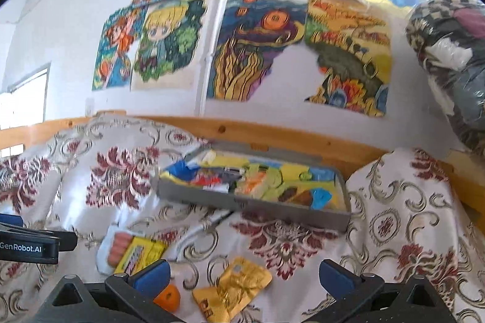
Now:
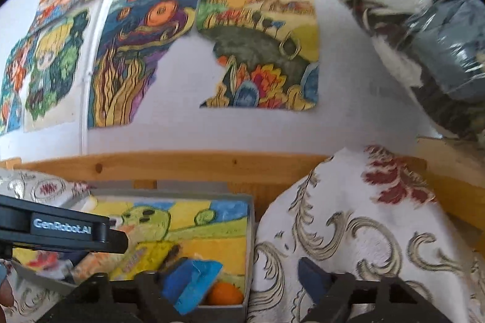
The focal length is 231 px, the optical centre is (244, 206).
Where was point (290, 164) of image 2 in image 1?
[364, 151]
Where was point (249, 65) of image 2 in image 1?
[342, 77]
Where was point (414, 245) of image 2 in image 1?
[433, 197]
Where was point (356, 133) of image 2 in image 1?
[408, 139]
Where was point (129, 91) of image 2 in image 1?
[248, 76]
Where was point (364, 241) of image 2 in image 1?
[409, 192]
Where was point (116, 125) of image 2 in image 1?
[234, 100]
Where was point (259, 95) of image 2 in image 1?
[347, 100]
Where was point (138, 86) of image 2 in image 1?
[257, 74]
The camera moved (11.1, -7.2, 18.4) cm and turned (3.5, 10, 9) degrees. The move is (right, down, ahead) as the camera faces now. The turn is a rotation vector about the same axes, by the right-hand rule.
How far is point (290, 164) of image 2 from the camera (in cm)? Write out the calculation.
Same point in image 1: (364, 151)
Lens distortion: too large to triangulate
Depth ≈ 39.8 cm
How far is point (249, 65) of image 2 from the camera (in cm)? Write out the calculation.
Same point in image 1: (342, 77)
Lens distortion: too large to triangulate
Depth ≈ 41.2 cm
